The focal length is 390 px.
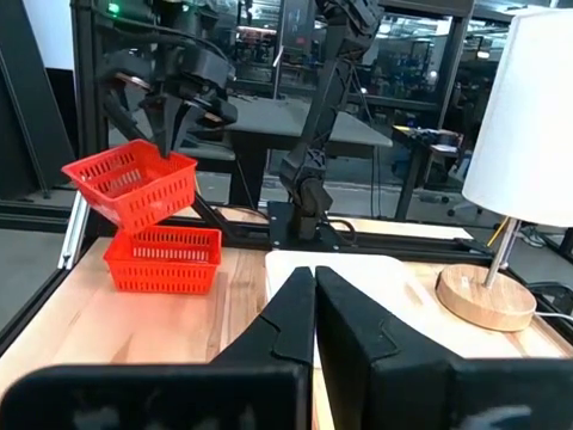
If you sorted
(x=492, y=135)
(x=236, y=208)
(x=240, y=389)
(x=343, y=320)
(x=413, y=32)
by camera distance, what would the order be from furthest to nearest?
(x=413, y=32), (x=236, y=208), (x=492, y=135), (x=343, y=320), (x=240, y=389)

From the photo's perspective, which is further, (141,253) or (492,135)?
(141,253)

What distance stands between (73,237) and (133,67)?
30.9 centimetres

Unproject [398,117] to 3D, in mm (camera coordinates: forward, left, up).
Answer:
(3837, -1099, 959)

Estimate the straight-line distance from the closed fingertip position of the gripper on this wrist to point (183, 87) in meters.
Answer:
0.410

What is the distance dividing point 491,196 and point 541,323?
0.231 metres

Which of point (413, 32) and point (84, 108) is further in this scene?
point (413, 32)

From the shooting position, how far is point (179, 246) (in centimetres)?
62.3

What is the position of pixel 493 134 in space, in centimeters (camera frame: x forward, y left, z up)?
(52.8, -28.1, 10.9)

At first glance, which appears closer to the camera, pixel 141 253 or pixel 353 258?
pixel 353 258

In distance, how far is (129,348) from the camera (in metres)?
0.439

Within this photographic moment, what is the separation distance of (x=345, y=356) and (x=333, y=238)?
0.658 meters

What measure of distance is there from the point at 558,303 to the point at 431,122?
3.451 meters

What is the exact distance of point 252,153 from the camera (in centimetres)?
107.8

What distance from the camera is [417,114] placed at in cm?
379.3

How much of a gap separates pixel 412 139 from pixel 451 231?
6.467 feet

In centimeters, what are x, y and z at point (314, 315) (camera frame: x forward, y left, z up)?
(7.6, -0.5, -2.0)

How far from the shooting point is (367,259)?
55.6cm

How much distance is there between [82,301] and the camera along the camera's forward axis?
504 mm

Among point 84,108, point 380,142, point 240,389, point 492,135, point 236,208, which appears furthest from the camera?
point 380,142

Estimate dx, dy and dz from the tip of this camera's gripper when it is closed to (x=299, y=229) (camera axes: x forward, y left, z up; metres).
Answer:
(0.596, -0.014, -0.008)

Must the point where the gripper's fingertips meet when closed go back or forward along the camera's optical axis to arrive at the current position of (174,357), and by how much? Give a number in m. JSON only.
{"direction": "forward", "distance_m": 0.328}

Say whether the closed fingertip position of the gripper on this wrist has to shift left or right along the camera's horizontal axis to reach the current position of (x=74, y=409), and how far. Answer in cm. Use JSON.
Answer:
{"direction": "left", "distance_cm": 2.8}

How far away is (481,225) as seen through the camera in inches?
135.22

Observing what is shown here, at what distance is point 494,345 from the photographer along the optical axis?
21.04 inches

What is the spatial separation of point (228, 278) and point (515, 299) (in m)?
0.442

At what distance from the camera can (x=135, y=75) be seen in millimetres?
431
